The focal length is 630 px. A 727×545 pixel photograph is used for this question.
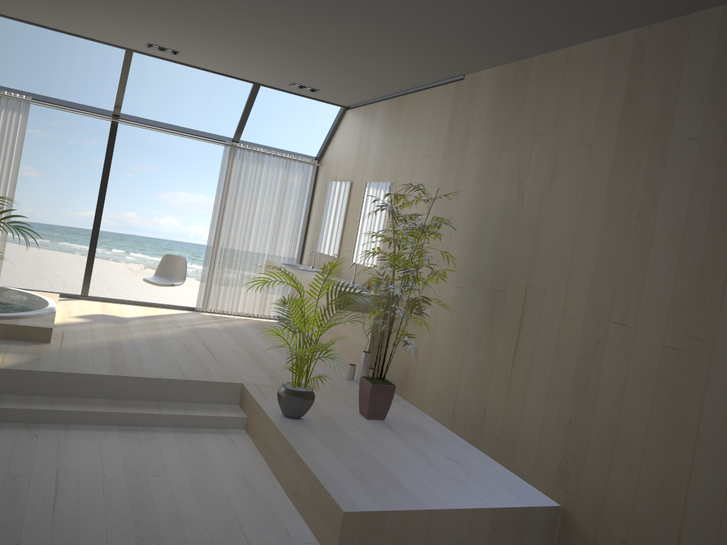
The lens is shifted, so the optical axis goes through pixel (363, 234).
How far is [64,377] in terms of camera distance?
435cm

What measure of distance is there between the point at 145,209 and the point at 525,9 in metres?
15.1

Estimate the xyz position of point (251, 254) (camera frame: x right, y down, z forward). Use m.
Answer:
(-1.38, 0.24, 7.77)

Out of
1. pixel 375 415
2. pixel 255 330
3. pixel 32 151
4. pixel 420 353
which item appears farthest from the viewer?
pixel 32 151

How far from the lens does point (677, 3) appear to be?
3.20 m

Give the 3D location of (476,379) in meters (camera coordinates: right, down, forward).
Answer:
(0.80, 1.02, 4.44)

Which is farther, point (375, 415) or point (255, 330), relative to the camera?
point (255, 330)

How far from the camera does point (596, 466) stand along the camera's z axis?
3379 millimetres

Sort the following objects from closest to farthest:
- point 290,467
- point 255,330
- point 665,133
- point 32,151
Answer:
1. point 665,133
2. point 290,467
3. point 255,330
4. point 32,151

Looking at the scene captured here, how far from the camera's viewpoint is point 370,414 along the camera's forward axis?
14.8 ft

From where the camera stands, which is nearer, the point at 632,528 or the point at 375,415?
the point at 632,528

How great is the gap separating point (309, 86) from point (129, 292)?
12.2 meters

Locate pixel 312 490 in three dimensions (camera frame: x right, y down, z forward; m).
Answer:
(-0.27, 1.37, 3.35)

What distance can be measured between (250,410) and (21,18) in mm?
4405

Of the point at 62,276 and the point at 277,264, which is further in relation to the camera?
the point at 62,276

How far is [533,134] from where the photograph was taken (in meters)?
4.30

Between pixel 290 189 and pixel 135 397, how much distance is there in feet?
12.6

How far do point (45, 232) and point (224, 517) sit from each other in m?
14.9

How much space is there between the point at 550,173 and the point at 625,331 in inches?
46.8

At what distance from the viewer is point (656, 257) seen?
3.24 metres

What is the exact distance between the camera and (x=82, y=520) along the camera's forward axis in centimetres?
300

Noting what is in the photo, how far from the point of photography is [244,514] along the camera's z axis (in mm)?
3336

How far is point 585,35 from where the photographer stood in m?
3.87
